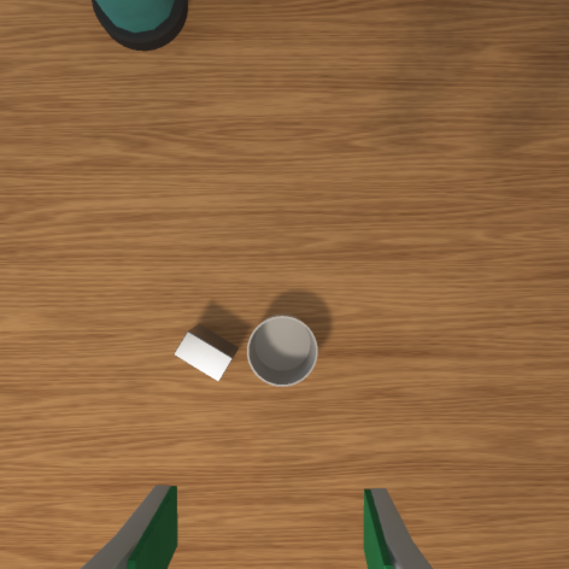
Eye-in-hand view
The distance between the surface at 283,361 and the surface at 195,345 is 0.100 m.
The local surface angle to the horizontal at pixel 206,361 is 0°.
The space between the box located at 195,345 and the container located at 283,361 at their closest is 0.012 m.
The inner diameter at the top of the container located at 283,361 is 0.061 m.
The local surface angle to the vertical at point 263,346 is 89°.
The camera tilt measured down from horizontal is 89°.
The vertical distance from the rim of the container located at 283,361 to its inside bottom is 0.050 m.
